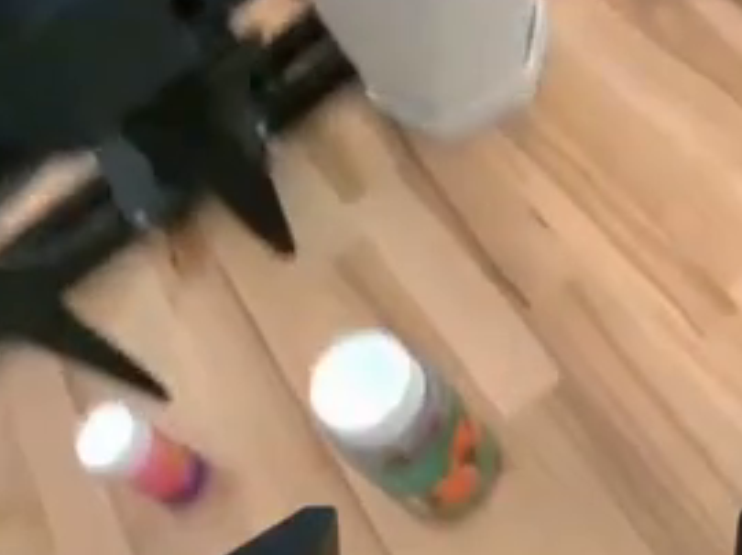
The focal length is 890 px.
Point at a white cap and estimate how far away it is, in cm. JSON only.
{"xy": [369, 380], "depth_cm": 39.6}
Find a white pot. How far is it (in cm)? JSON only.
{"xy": [430, 9], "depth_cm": 50.0}
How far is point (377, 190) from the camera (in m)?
0.60
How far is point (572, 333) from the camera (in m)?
0.51
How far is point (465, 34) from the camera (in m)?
0.53
